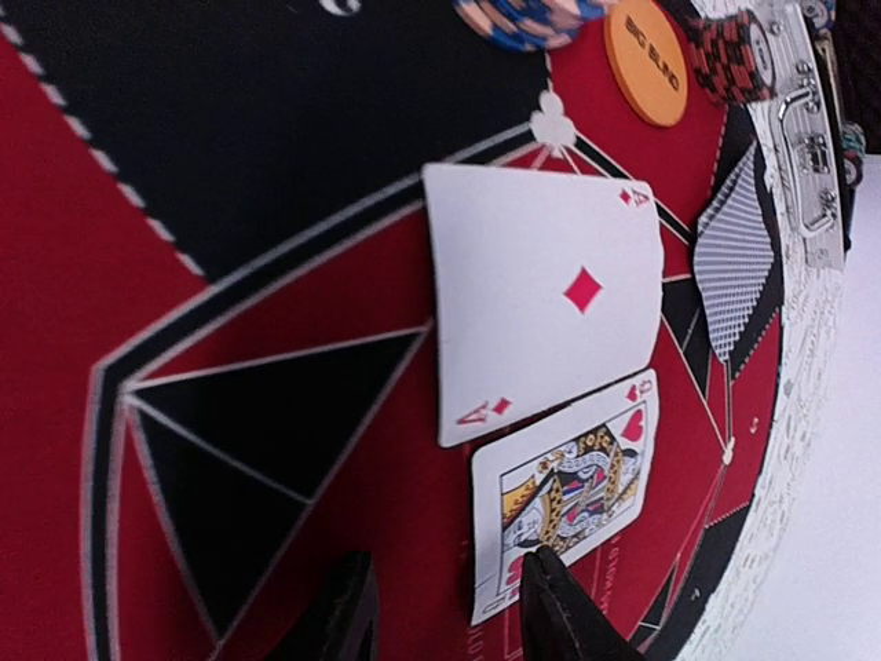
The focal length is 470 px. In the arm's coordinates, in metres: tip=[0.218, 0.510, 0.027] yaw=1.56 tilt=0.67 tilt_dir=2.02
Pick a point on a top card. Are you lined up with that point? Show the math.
Top card: at (548, 258)
Going straight down, the gripper lands at: (418, 541)
Error right in the image ~ 0.036 m
Error up in the image ~ 0.064 m
Image right, in the arm's axes = (cos(yaw), sin(yaw)) = (cos(1.56), sin(1.56)) = (0.011, 1.000)
Image up, in the arm's axes = (-sin(yaw), cos(yaw)) = (-1.000, 0.011)
Move = error right * image right + error up * image up = 0.036 * (0.011, 1.000) + 0.064 * (-1.000, 0.011) = (-0.064, 0.037) m
New position = tip + move = (0.218, 0.510) + (-0.064, 0.037) = (0.154, 0.547) m
Distance to move = sqrt((-0.064)**2 + 0.037**2) = 0.074 m
Lined up (within 0.02 m)? 0.074 >= 0.02, so no
